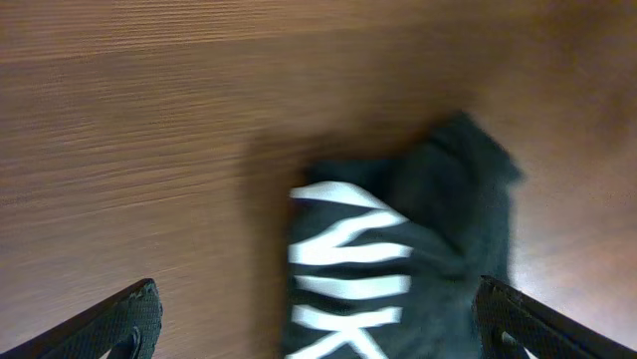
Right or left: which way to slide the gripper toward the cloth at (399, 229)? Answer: Right, as far as I can tell.
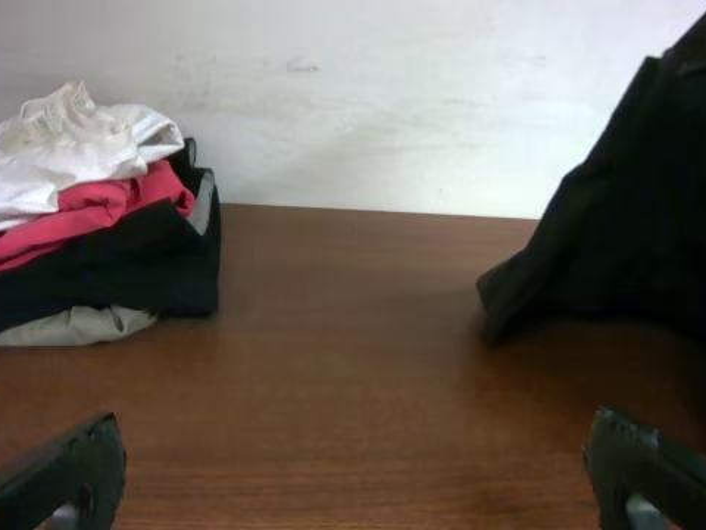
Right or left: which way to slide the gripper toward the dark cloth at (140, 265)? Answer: Left, as far as I can tell.
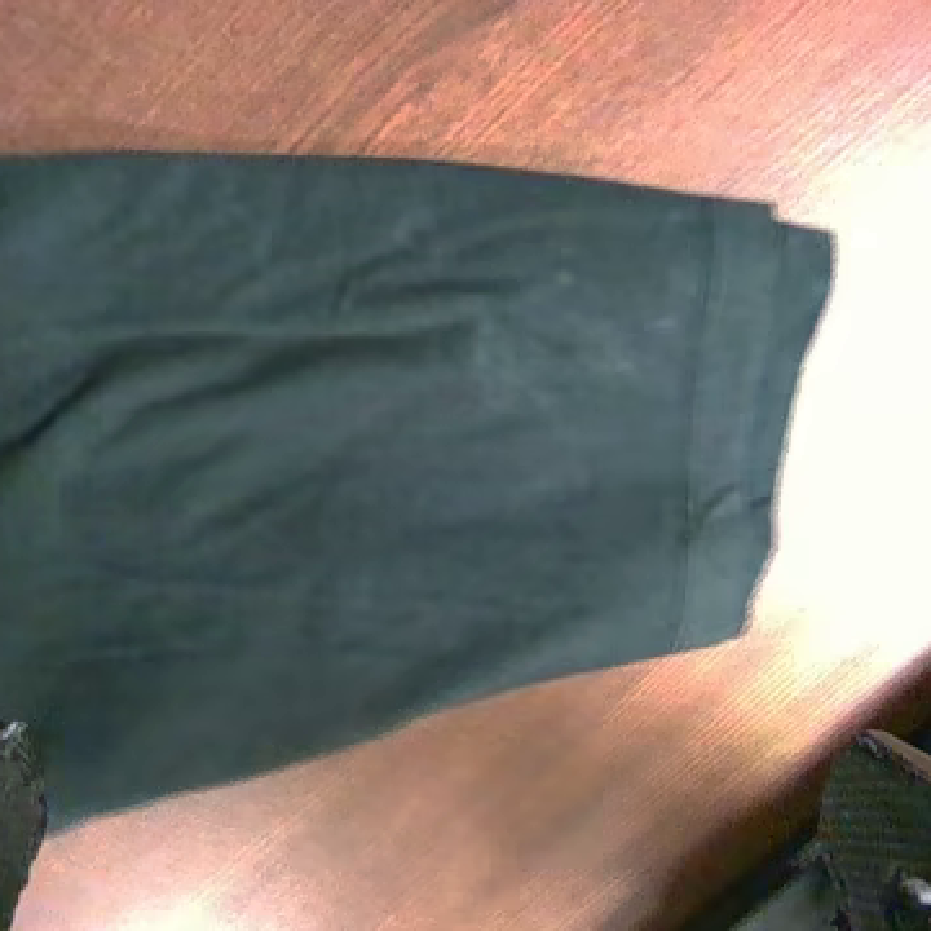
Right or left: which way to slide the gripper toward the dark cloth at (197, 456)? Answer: Left, as far as I can tell.
